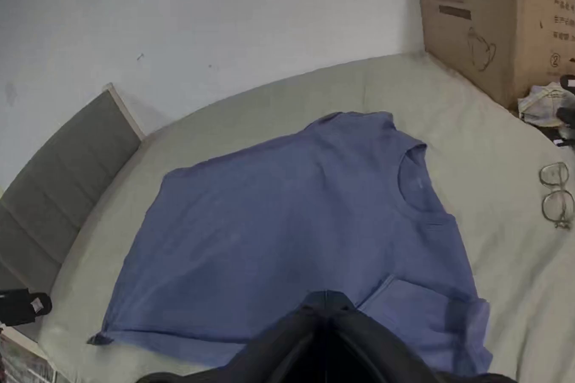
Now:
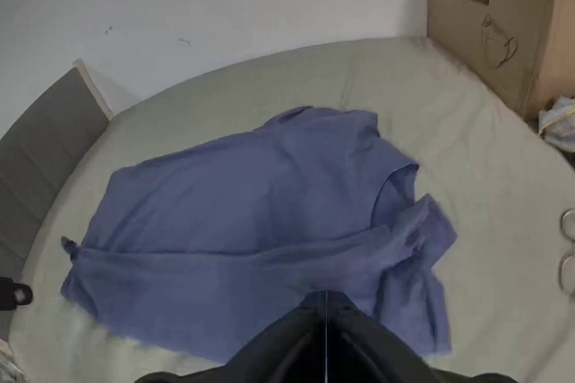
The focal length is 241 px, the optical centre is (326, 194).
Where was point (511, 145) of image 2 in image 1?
[496, 126]
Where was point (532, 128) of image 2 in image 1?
[513, 113]
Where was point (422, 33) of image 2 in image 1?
[421, 48]
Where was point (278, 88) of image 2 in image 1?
[308, 102]
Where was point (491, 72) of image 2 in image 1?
[478, 74]
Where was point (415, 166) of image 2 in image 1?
[423, 145]
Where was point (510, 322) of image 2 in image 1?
[508, 238]
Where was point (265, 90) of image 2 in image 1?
[296, 104]
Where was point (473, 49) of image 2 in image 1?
[463, 58]
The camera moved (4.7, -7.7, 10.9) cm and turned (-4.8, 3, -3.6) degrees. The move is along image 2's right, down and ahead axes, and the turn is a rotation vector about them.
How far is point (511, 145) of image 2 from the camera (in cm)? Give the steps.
Same point in image 1: (496, 126)
Lens distortion: too large to triangulate
Depth by eye: about 32.1 cm
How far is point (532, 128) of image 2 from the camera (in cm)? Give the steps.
Same point in image 1: (513, 113)
Lens distortion: too large to triangulate
Depth by eye: about 34.0 cm
